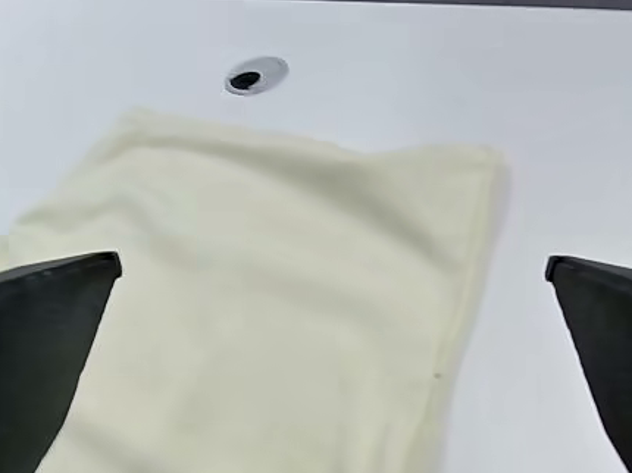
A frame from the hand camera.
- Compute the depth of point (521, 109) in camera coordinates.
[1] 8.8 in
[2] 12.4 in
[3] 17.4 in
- [2] 12.4 in
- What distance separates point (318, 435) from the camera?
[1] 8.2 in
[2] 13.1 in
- [1] 8.2 in
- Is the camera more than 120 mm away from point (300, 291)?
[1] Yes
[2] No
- [1] Yes
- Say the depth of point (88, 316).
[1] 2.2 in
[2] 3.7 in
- [2] 3.7 in
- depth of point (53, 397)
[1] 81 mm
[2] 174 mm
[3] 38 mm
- [1] 81 mm
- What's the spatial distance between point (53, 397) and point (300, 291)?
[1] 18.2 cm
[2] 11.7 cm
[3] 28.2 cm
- [1] 18.2 cm
